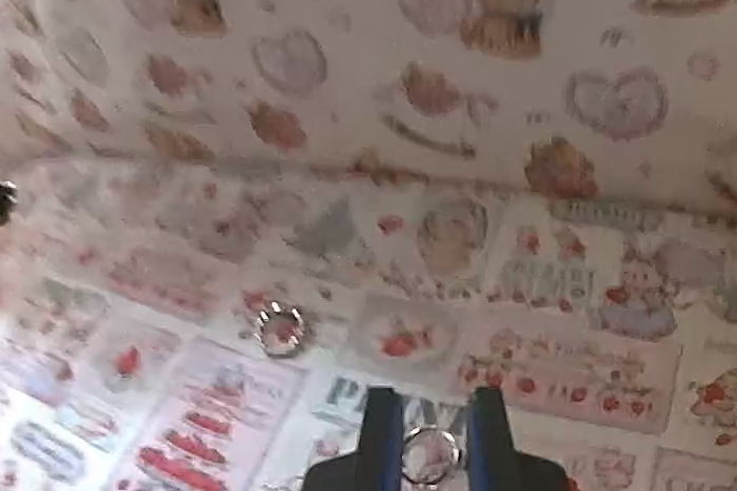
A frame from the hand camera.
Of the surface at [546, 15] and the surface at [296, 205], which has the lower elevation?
The surface at [296, 205] is lower.
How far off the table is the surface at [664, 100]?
It's 2.1 inches up.
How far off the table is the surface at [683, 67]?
It's 2.6 inches up.
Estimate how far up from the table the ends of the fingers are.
The tips are 2.4 inches up.
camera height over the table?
The camera is at 6.9 inches.
